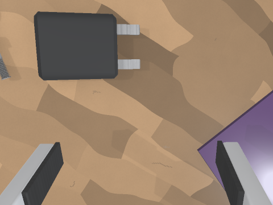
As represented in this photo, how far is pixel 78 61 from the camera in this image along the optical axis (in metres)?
0.155

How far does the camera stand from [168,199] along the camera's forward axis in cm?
20.2

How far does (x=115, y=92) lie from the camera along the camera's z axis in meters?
0.180

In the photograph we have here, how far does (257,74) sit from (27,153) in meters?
0.180

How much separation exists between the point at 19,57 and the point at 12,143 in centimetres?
5.7

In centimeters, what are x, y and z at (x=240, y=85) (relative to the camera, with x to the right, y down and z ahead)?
(8.2, -1.3, 19.7)

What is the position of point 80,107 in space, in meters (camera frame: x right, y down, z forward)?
(-0.039, 0.003, 0.177)

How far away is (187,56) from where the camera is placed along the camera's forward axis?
0.606ft

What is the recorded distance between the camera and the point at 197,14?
181 mm

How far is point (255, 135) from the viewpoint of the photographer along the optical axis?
0.668ft

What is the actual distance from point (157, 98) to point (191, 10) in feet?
0.221

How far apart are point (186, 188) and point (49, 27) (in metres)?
0.154

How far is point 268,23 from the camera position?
19.2 cm

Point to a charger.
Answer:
(80,45)

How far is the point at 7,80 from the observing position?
16.6cm
